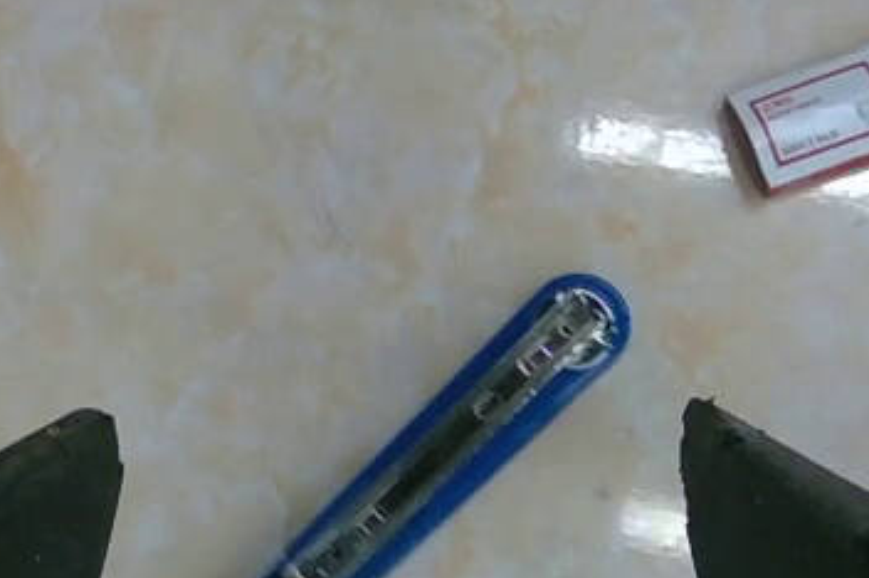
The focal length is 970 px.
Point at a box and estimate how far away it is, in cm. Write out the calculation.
Pixel: (833, 119)
Endpoints: (832, 62), (868, 165)
Size in the image = sqrt((868 - 832)^2 + (165 - 62)^2) = 109 px
Real size ≈ 3.8 cm
Depth = focal length * real size / size in the image = 970 * 3.8 / 109 = 33.8 cm
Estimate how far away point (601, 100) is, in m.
0.359
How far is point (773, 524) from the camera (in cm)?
10.9
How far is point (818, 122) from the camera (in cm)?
33.0
